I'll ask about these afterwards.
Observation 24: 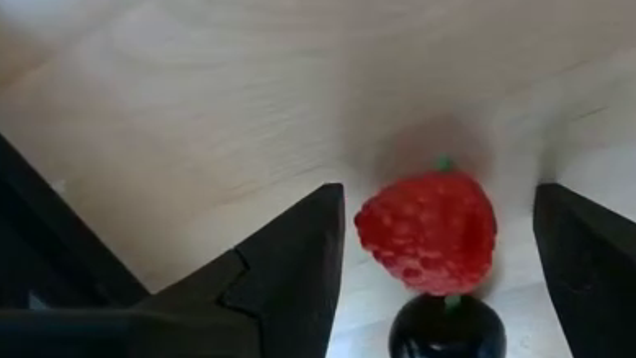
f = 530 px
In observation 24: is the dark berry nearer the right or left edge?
right
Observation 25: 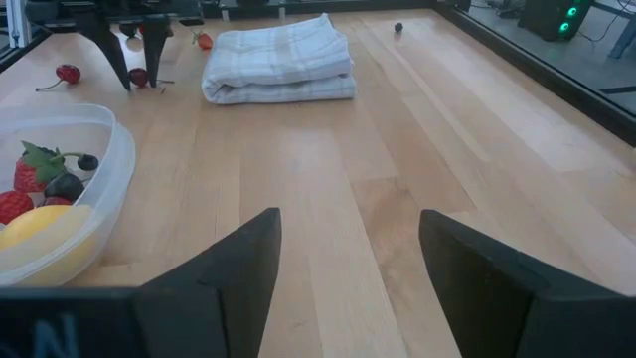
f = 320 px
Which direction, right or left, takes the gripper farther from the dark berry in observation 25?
right
